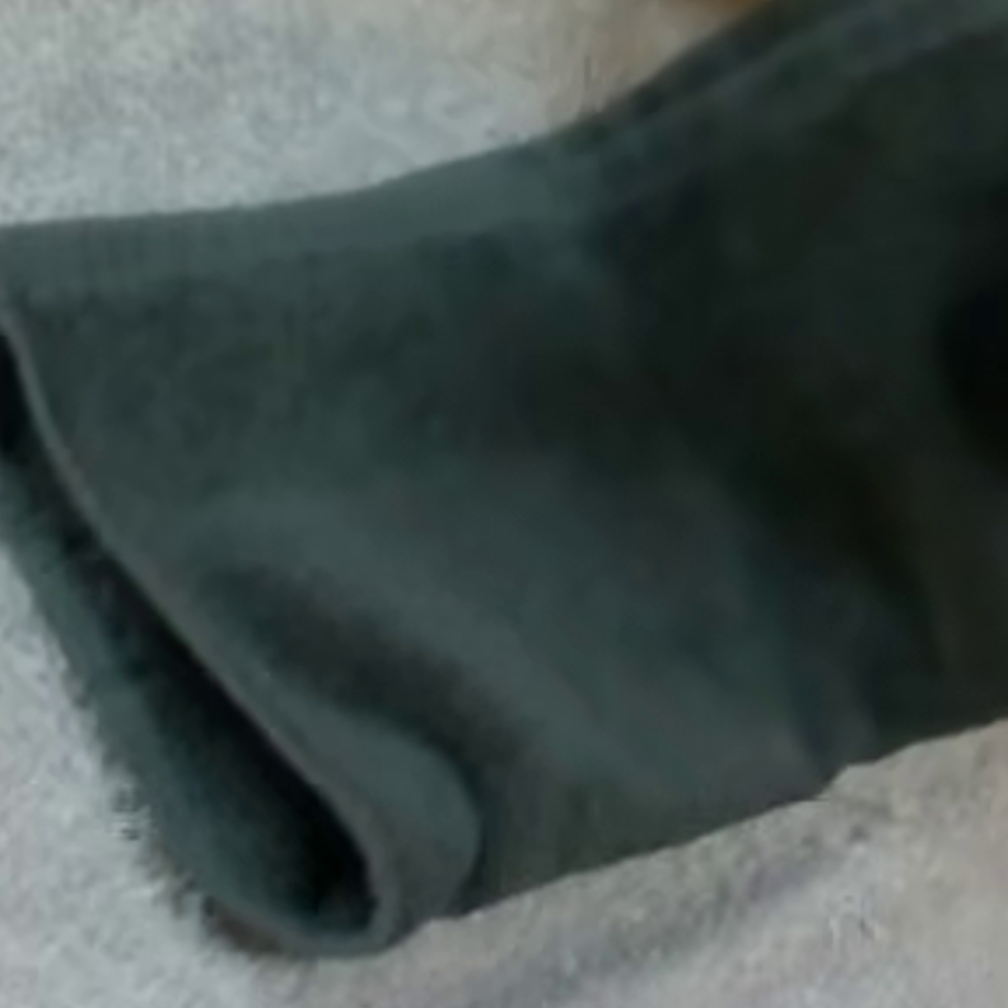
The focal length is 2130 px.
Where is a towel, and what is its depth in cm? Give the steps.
Location: (498, 516)
Edge pixels: (557, 134), (795, 800)
Apparent span = sqrt((795 - 557)^2 + (800 - 134)^2) = 707 px
Real span: about 14.1 cm
Depth = focal length * real span / apparent span = 2130 * 14.1 / 707 = 42.5 cm
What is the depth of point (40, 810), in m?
0.345
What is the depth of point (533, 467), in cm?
40.5
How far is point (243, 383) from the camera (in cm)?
37.3
